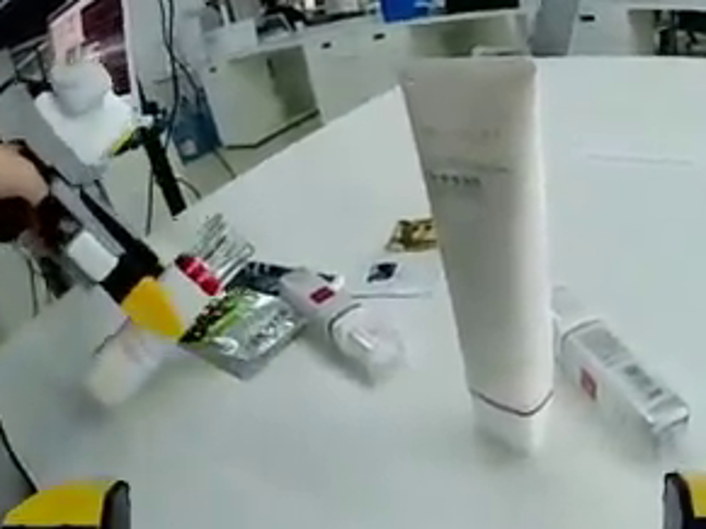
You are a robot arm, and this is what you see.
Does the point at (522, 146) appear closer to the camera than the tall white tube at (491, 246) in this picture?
yes
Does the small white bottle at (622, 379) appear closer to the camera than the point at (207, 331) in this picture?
yes
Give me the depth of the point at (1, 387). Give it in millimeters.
About 428mm.
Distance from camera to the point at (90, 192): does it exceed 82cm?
no
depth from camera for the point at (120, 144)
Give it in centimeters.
Looks like 32.4cm.
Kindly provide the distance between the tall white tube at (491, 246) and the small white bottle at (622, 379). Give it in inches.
Best guess: 4.2in.
